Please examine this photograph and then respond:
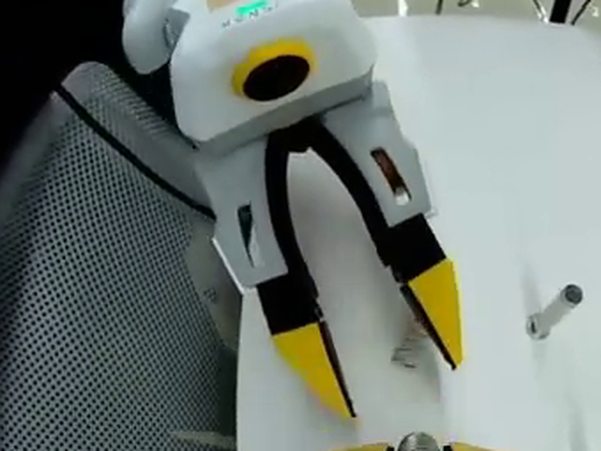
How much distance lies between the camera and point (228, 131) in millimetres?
137

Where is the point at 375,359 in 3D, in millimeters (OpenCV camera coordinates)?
(43, 80, 210)

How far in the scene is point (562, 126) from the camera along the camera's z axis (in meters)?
0.28

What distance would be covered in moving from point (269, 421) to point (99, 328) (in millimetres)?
116

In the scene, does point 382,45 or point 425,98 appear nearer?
point 425,98

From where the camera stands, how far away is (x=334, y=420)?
19.7 centimetres

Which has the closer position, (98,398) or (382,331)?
(98,398)

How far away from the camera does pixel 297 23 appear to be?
0.10m

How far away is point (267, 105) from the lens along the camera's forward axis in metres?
0.13

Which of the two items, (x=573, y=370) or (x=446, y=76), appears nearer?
(x=573, y=370)

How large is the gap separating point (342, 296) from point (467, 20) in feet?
1.32

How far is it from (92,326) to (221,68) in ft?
0.50

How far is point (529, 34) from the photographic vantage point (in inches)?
14.61

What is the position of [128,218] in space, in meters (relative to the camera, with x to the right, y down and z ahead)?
(-0.107, -0.008, 0.214)

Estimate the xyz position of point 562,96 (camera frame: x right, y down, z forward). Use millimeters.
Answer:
(251, -145, 298)

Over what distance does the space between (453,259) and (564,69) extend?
292mm

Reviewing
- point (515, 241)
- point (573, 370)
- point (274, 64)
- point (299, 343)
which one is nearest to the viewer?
point (274, 64)

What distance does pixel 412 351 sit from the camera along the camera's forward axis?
0.677ft

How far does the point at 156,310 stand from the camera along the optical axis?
221 mm

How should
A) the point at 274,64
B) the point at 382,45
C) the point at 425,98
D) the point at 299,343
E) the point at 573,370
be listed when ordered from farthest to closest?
1. the point at 382,45
2. the point at 425,98
3. the point at 573,370
4. the point at 299,343
5. the point at 274,64

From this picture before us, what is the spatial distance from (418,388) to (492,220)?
0.428ft

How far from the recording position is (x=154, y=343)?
21.4cm

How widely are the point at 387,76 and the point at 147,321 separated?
311 mm
